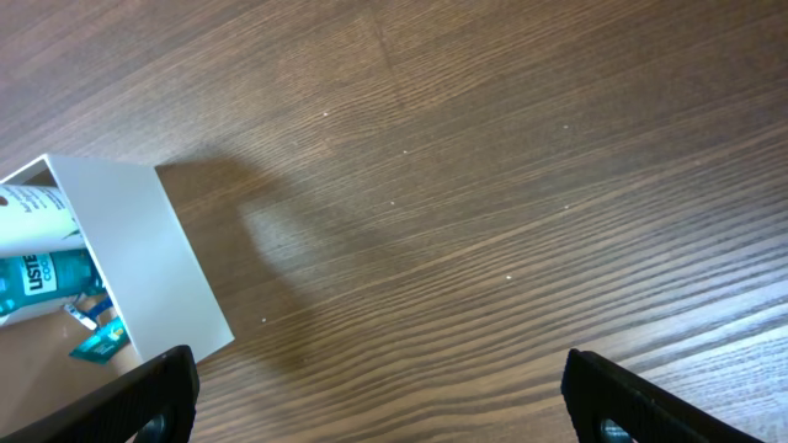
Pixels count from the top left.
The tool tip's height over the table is 24.8 cm.
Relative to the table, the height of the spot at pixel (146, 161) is 0.0 cm.
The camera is 34.0 cm above the table.
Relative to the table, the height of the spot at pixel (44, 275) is 8.2 cm.
